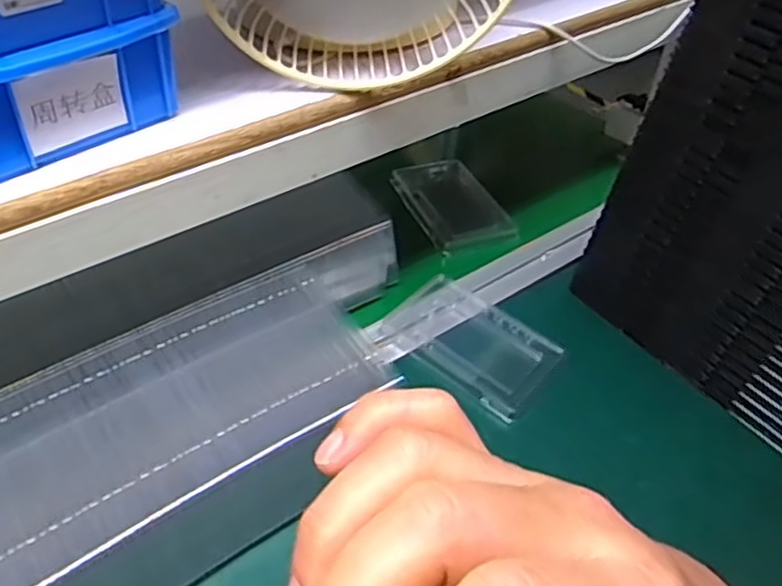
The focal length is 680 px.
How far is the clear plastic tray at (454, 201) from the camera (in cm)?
70.4
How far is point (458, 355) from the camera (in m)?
0.57
